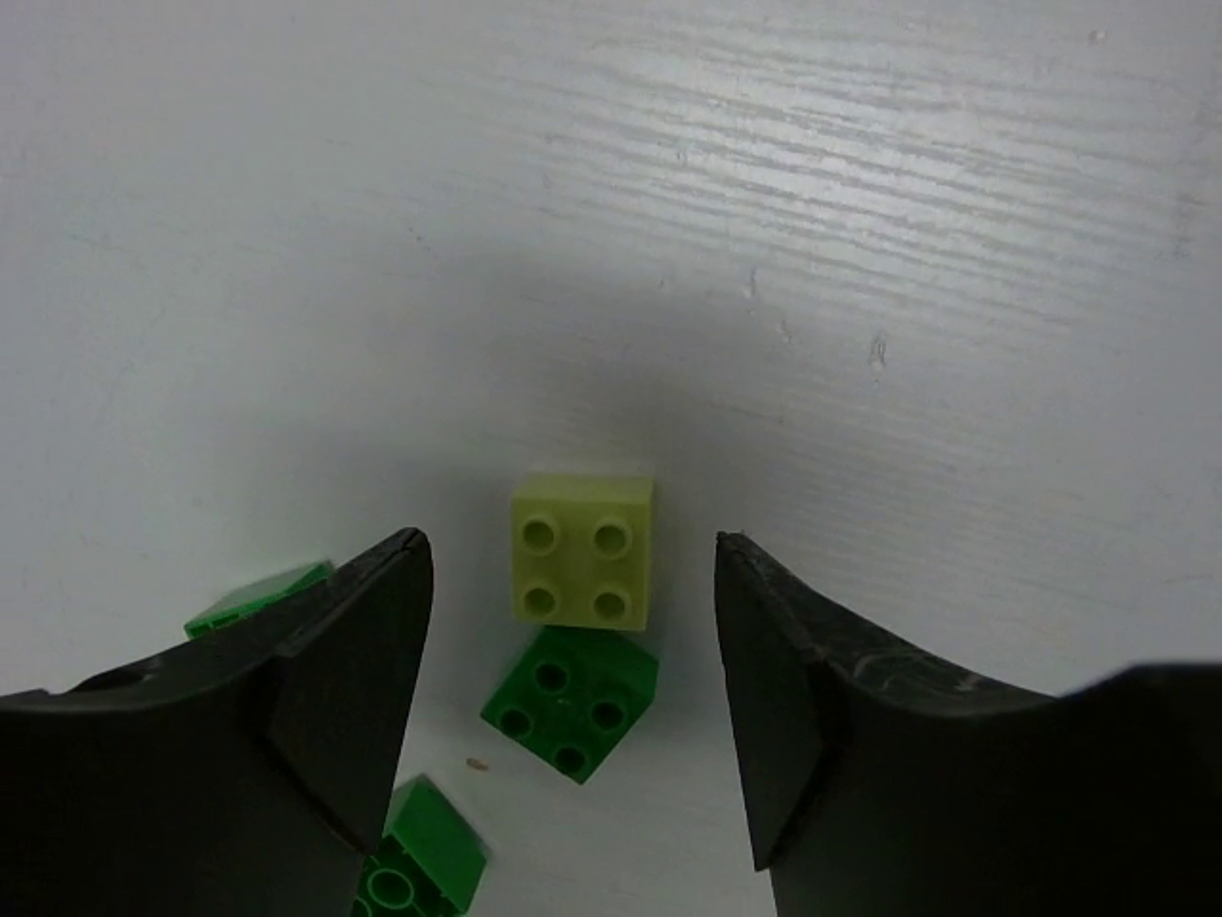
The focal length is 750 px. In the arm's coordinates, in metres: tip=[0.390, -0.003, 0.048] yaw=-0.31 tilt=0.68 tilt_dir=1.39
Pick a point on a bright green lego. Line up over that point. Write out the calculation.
Bright green lego: at (579, 526)
Where the gripper would land: (581, 524)
Error right in the image ≈ -0.001 m
Error up in the image ≈ 0.000 m
Image right, in the arm's axes = (cos(yaw), sin(yaw)) = (cos(-0.31), sin(-0.31)) = (0.952, -0.305)
Image up, in the arm's axes = (-sin(yaw), cos(yaw)) = (0.305, 0.952)
Move = error right × image right + error up × image up = -0.001 × (0.952, -0.305) + 0.000 × (0.305, 0.952) = (-0.001, 0.000) m
Target = tip + move = (0.390, -0.003) + (-0.001, 0.000) = (0.389, -0.003) m
Length of the move = √((-0.001)² + 0.000²) = 0.001 m
Already lined up (within 0.02 m)? 0.001 < 0.02, so yes
